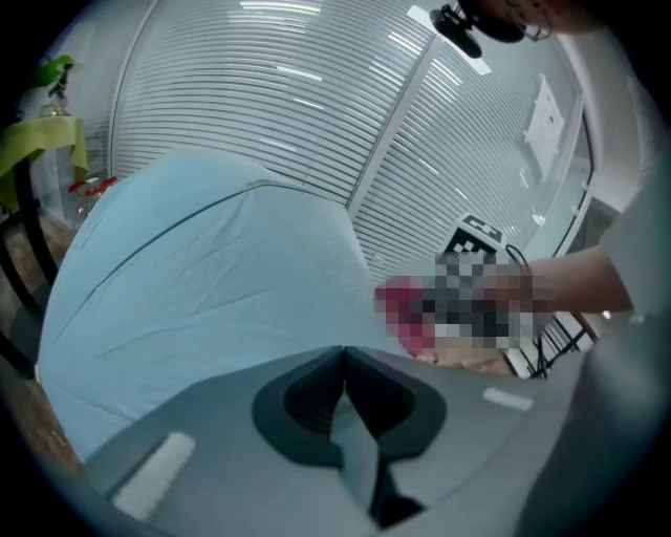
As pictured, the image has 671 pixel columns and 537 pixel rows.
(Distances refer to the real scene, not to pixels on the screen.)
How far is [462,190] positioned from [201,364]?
823 mm

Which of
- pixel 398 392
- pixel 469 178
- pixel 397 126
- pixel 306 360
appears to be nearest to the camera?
pixel 398 392

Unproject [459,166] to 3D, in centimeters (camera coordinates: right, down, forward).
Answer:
(45.7, -38.1, 44.5)

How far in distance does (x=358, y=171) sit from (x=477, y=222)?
408 millimetres

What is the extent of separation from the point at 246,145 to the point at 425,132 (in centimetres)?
56.6

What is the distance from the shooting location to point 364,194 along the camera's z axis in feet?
1.58

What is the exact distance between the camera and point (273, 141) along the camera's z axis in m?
0.38

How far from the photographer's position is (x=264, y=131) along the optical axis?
359 millimetres

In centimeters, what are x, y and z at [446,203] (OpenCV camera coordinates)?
(43.2, -25.4, 53.5)

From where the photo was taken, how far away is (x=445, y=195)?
51.5cm

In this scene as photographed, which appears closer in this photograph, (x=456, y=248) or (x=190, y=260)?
(x=190, y=260)

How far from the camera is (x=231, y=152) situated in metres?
0.38

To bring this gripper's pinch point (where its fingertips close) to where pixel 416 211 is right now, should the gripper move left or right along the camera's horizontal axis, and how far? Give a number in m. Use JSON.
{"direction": "right", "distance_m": 0.292}

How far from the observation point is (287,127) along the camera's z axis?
36.2 centimetres

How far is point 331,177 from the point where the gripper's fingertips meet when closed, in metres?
0.49

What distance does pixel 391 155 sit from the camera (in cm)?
43.0

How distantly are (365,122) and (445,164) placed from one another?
0.32m

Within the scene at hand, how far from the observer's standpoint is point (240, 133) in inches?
13.72

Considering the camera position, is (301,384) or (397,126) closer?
(301,384)

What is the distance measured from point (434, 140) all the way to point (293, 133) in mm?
458

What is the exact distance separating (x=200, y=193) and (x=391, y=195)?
0.53 metres

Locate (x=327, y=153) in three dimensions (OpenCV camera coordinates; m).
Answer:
(-0.031, -0.347, 0.419)

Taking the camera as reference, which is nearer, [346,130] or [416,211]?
[346,130]

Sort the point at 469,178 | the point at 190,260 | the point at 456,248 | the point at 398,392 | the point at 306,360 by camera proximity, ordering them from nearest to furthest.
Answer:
the point at 398,392, the point at 306,360, the point at 190,260, the point at 456,248, the point at 469,178

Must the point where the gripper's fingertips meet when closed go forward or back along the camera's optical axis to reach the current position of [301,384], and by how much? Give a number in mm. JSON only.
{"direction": "back", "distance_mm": 48}

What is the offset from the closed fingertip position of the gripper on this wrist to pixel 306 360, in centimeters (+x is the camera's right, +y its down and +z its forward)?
(-2.5, -0.2, -3.0)

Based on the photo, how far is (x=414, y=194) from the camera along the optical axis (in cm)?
51.0
